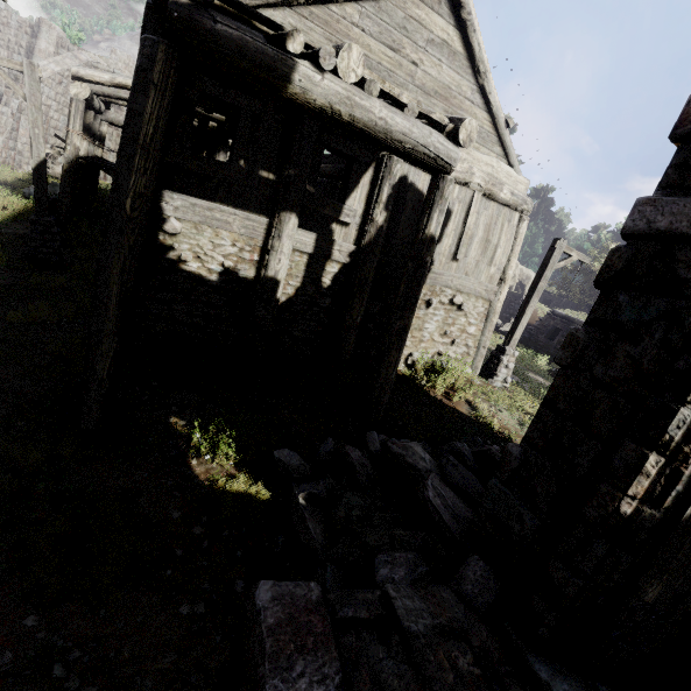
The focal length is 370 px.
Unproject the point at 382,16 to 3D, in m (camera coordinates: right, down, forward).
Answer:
(0.68, -6.12, 7.10)

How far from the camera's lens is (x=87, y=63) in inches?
917

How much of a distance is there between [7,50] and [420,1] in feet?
114

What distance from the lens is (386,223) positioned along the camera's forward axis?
27.3 feet

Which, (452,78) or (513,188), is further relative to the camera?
(513,188)

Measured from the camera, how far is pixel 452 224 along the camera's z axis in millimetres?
9493

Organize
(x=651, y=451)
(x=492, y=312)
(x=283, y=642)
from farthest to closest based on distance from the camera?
(x=492, y=312) → (x=651, y=451) → (x=283, y=642)

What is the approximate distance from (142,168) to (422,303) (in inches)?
282

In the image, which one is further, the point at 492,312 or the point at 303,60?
the point at 492,312

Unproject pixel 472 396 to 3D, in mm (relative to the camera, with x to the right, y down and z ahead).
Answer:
(3436, 1393, 10198)

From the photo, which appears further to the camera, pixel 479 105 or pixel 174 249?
pixel 479 105

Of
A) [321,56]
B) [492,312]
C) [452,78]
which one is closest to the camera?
[321,56]

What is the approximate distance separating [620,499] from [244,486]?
395 cm

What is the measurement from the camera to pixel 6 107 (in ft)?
61.8

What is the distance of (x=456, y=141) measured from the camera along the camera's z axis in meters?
6.34

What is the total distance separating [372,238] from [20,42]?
35.1m

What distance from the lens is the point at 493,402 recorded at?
1031 centimetres

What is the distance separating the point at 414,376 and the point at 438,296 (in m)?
2.29

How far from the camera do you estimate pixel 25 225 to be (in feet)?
41.9

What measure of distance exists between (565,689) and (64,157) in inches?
689

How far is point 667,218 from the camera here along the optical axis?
123 inches

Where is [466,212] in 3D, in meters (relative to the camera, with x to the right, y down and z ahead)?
(3.05, -3.35, 9.58)

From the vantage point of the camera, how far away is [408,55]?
7594 mm
